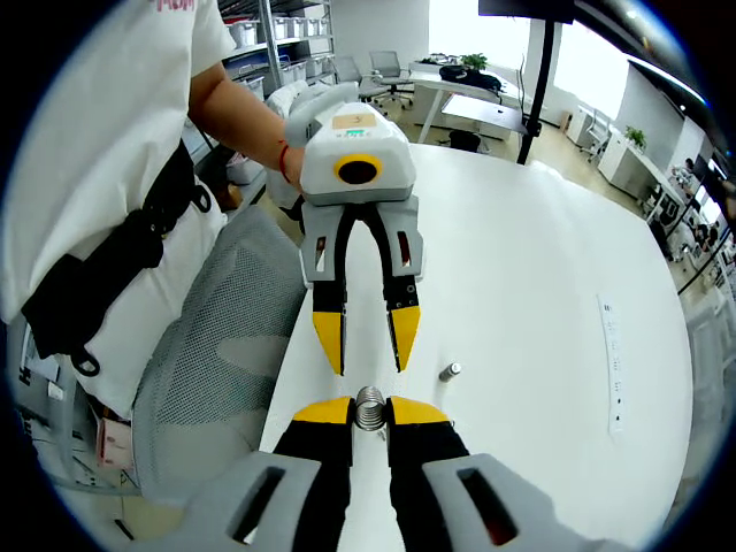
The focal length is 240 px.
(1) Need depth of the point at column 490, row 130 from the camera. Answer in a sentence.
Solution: As far as I can tell, the point at column 490, row 130 is 219.9 cm from the camera.
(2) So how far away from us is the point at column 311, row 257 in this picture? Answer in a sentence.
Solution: The point at column 311, row 257 is at a depth of 17.3 cm.
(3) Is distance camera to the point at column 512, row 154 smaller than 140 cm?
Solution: No
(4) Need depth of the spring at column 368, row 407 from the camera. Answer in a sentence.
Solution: As far as I can tell, the spring at column 368, row 407 is 10.7 cm from the camera.
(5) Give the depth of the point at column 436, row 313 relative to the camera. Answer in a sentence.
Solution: In camera coordinates, the point at column 436, row 313 has a depth of 35.1 cm.
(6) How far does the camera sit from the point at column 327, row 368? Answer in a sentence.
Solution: The depth of the point at column 327, row 368 is 31.5 cm.
